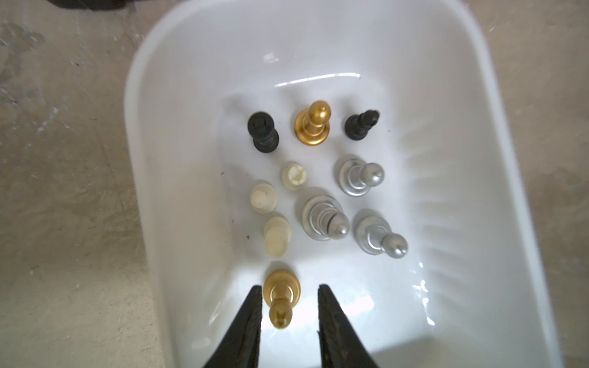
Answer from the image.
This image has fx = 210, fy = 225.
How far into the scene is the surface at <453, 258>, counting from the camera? 132 mm.
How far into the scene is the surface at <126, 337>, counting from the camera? 143 mm.
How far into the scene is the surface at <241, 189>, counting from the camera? 148 mm.
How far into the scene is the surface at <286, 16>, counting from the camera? 106 mm.
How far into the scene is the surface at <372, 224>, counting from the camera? 146 mm.
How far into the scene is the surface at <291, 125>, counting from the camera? 151 mm.
